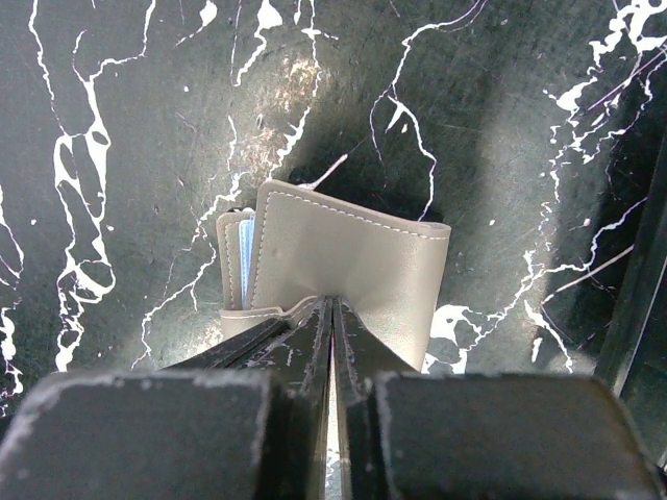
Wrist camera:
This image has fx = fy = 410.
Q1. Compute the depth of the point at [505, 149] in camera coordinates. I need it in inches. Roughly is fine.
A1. 5 in

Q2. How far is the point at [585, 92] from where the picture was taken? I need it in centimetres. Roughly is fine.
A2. 12 cm

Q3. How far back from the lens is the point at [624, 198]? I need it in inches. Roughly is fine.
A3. 5 in

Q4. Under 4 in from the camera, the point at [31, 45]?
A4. no

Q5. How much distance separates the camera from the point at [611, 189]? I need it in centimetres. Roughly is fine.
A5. 13 cm

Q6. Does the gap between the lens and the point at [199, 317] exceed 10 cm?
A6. yes

